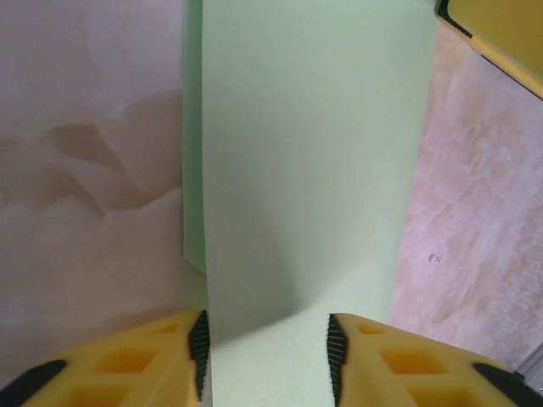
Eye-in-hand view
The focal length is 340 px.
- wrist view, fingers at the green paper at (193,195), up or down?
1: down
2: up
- 2
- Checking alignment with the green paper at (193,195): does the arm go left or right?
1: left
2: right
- 1
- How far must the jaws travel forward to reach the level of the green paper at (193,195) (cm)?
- 1.1 centimeters.
